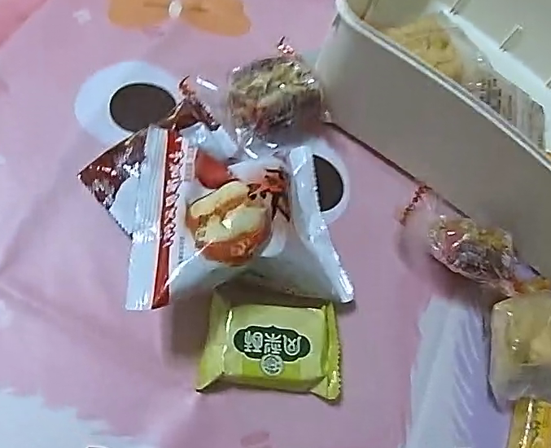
Operator: Give me the direct distance from point column 529, row 280 to point column 310, row 90. (Unit: centimetres) Don't use digits.
Robot: nineteen centimetres
Operator: What distance separates point column 236, row 305 from the camera, in centimetres? Don't use digits.
Robot: twenty-four centimetres
Operator: Camera distance of point column 310, row 90, in centimetres? Don't use digits.
Robot: twenty-nine centimetres
Operator: Compared with point column 546, row 278, is point column 190, row 257 closer to the camera? True or false?
Robot: true
Operator: From the camera, how far is point column 260, row 146, in centimetres? Don't use digits.
Robot: thirty centimetres
